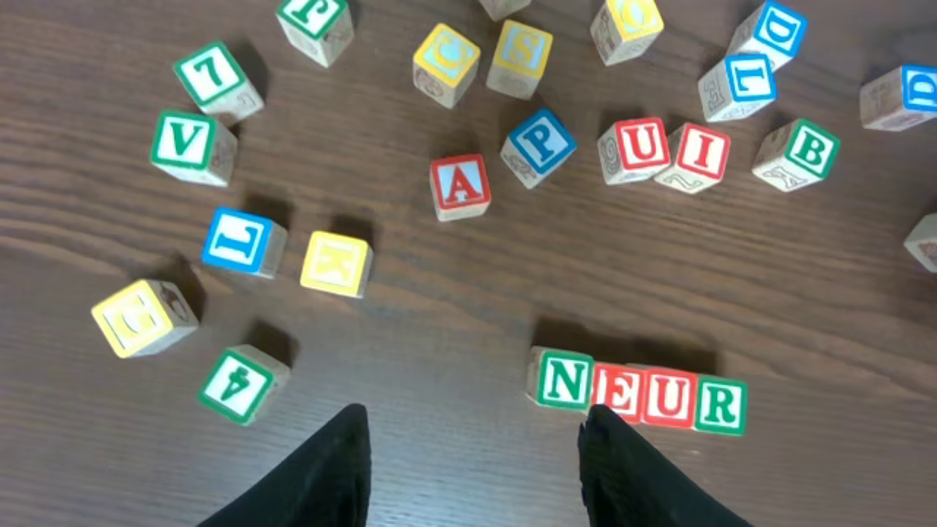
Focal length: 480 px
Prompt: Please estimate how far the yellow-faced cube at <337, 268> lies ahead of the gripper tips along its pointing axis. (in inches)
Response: 6.1 inches forward.

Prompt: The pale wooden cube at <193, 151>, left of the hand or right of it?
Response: It's left for the pale wooden cube at <193, 151>.

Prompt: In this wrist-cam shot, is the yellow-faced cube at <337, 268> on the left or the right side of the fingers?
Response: For the yellow-faced cube at <337, 268>, it's left.

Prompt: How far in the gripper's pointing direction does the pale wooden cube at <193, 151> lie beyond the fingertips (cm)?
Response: The pale wooden cube at <193, 151>: 18.1 centimetres.

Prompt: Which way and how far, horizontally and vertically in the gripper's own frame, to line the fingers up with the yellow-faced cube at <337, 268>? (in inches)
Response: Move the gripper 2.8 inches left and 1.6 inches down.

